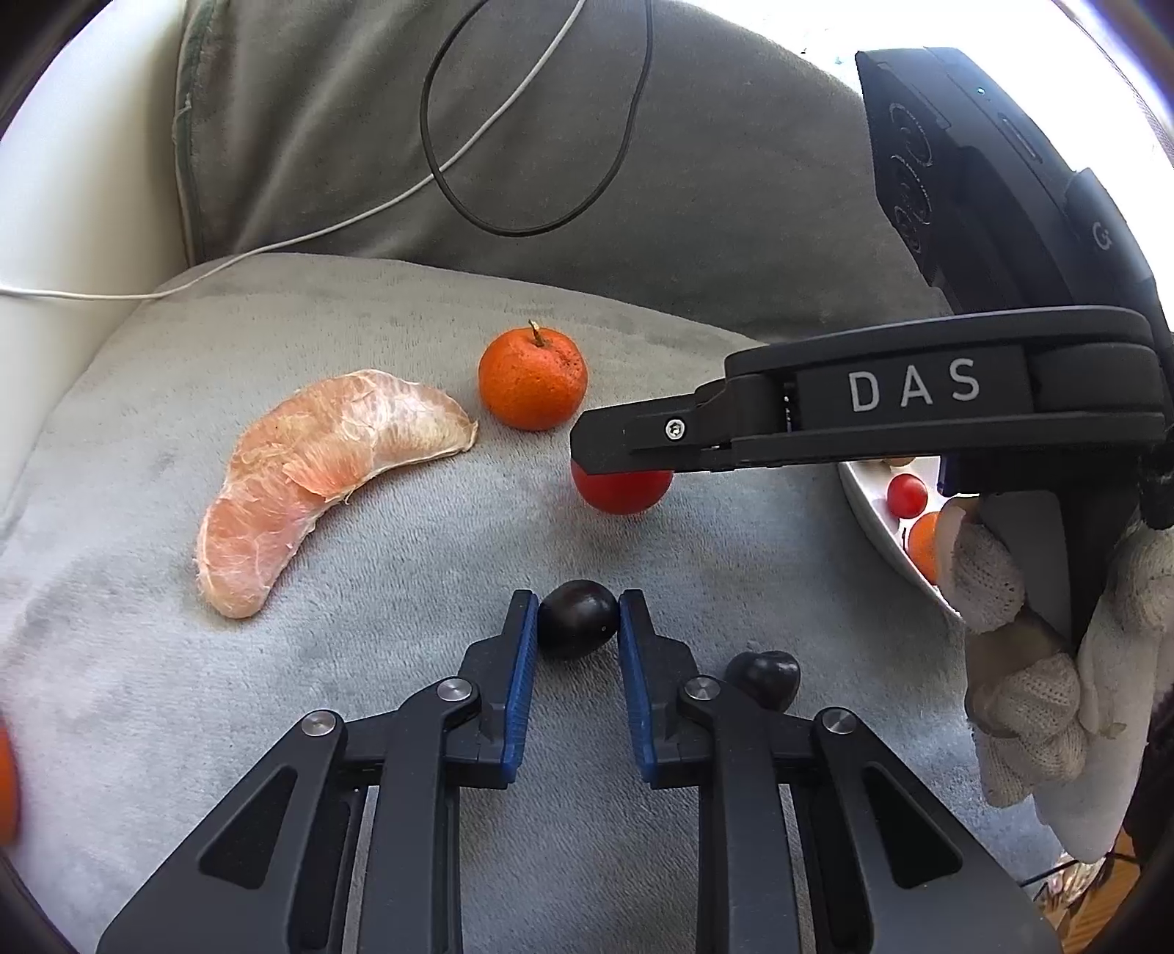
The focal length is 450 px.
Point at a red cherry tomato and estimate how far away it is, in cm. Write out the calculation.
Pixel: (624, 492)
Edge pixels: (575, 485), (663, 495)
Apparent span = sqrt((663 - 575)^2 + (495 - 485)^2) = 89 px
True span ≈ 2.8 cm
Depth = focal length * true span / apparent span = 450 * 2.8 / 89 = 14.2 cm
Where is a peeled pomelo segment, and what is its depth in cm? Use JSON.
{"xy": [323, 485], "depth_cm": 11.7}
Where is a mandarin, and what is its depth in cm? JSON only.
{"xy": [533, 379], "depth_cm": 15.3}
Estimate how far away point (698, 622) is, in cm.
14.0
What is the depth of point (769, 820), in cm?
4.6
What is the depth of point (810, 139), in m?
0.177
